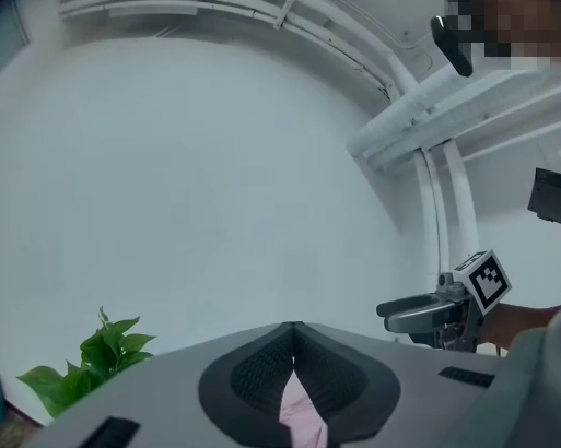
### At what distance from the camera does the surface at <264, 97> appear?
Approx. 85.5 centimeters.

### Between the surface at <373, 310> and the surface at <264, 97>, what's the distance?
Approx. 139.9 centimeters.

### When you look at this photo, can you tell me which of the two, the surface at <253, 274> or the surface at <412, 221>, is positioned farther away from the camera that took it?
The surface at <412, 221>.

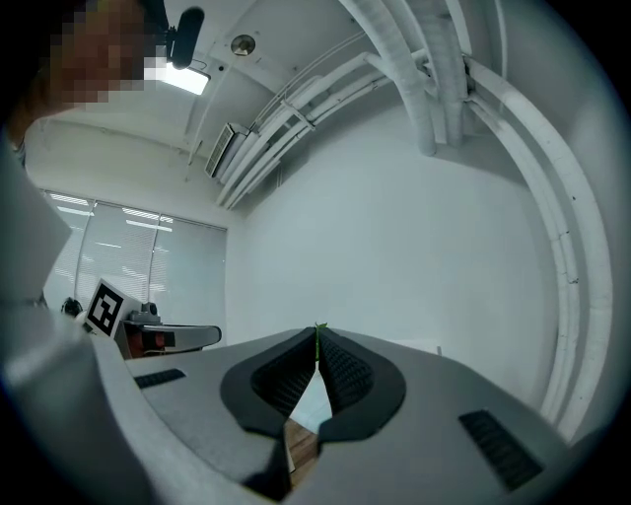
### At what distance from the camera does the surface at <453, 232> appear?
Approx. 64.6 centimeters.

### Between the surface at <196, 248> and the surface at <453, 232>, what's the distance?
Approx. 289.0 centimeters.

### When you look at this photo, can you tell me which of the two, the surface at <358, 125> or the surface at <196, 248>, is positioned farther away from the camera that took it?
The surface at <196, 248>.

